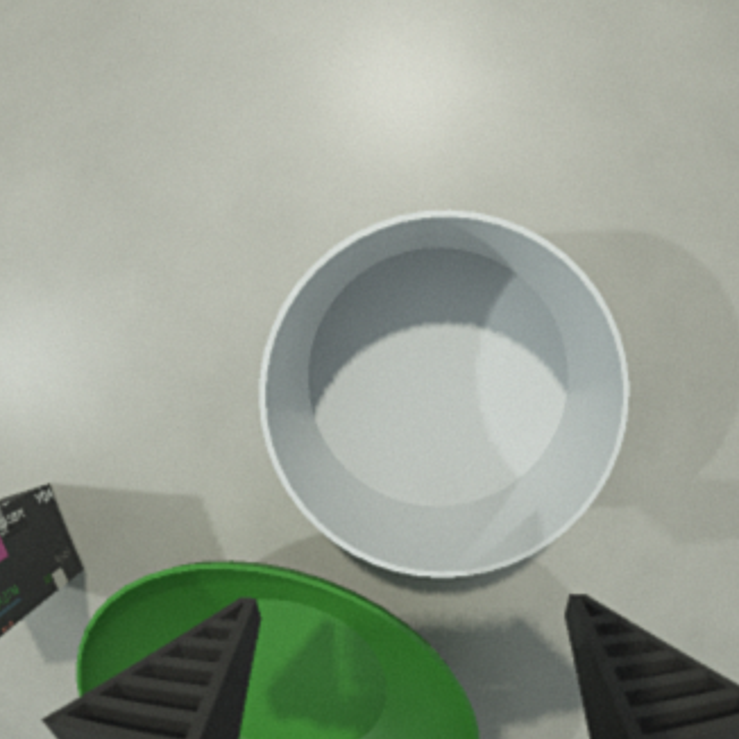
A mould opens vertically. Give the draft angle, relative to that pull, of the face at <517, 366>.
90°

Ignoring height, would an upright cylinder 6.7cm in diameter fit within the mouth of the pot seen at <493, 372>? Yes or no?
yes

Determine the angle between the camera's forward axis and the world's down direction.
7°

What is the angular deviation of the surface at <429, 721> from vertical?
43°

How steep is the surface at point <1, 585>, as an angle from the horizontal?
90°

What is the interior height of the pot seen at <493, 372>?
5.6cm

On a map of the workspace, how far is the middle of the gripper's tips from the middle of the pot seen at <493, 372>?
4.3cm

